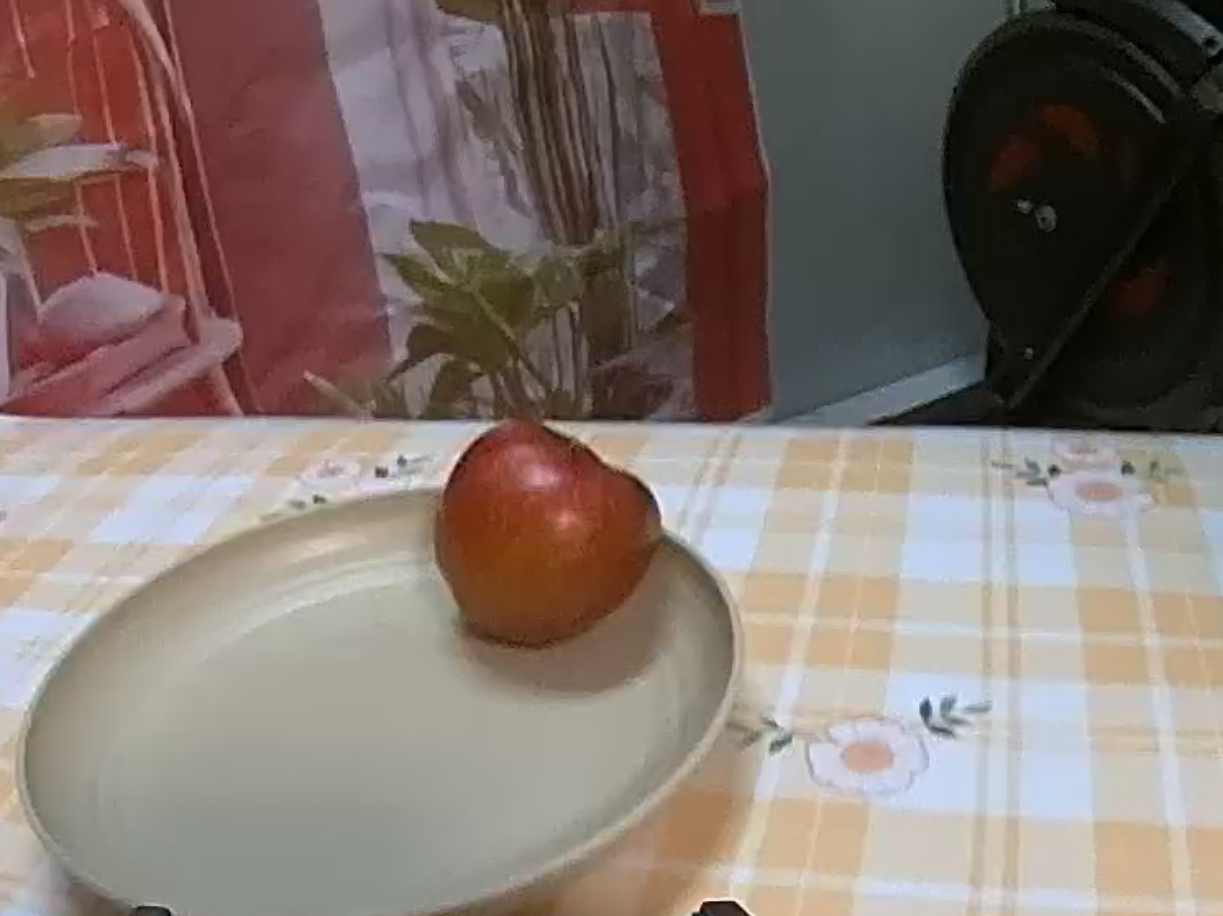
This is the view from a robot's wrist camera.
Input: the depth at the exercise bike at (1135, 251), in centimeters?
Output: Somewhere near 110.0 centimeters.
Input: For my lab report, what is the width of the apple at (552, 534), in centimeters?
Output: Somewhere near 5.9 centimeters.
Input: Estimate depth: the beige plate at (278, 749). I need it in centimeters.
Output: 34.1 centimeters.
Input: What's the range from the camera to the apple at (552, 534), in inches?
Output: Roughly 12.7 inches from the viewpoint.
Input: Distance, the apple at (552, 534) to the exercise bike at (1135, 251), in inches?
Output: Somewhere around 44.1 inches.
